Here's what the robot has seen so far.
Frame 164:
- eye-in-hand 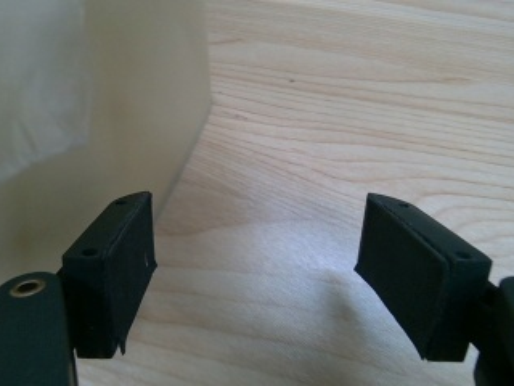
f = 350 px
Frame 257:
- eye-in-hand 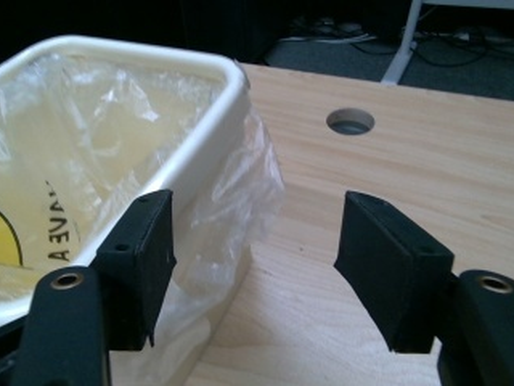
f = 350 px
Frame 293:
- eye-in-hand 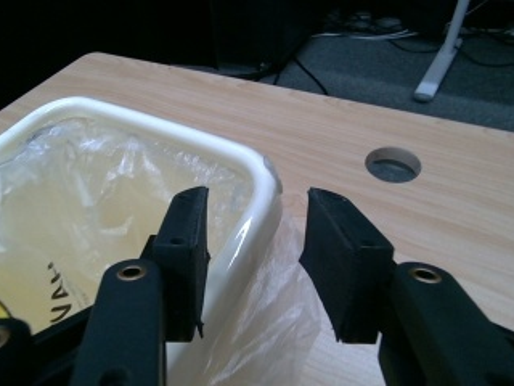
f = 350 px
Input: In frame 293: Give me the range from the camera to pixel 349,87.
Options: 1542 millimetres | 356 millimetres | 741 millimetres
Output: 1542 millimetres
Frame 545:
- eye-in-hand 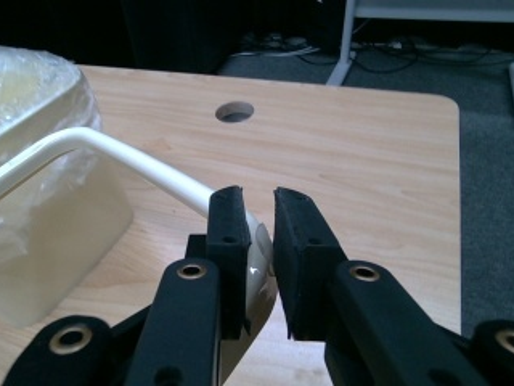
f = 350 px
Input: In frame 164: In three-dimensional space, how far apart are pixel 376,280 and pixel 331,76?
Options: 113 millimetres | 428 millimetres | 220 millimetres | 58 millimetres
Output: 113 millimetres
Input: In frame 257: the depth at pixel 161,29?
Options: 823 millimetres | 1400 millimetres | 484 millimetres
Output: 1400 millimetres
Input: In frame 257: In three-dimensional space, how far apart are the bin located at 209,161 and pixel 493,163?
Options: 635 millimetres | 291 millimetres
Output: 291 millimetres
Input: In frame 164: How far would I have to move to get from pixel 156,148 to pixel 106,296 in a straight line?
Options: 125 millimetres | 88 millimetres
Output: 88 millimetres
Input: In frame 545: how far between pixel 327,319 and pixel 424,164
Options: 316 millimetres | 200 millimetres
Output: 316 millimetres
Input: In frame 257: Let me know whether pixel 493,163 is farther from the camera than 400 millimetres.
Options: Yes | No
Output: No
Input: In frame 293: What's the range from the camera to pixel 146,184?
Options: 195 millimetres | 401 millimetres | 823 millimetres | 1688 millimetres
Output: 195 millimetres
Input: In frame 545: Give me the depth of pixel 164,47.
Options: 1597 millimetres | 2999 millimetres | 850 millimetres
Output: 1597 millimetres
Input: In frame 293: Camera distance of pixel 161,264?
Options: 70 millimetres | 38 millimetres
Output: 70 millimetres
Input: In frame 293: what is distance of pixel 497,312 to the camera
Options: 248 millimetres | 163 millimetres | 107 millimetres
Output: 248 millimetres
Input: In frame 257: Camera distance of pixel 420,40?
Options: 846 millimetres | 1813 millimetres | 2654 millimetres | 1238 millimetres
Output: 1813 millimetres
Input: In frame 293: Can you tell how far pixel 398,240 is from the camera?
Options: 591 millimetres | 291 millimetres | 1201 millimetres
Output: 291 millimetres
